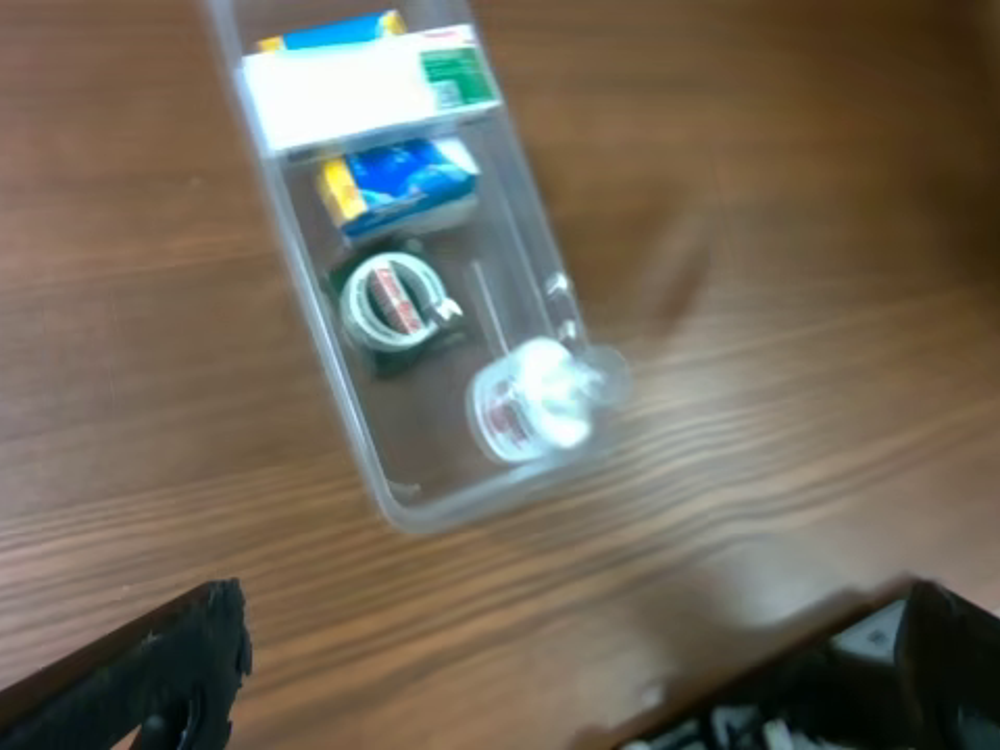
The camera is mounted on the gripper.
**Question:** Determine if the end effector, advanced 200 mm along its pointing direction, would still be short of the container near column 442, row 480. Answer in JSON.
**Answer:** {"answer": true}

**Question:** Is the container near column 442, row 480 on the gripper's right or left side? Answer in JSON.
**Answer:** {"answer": "left"}

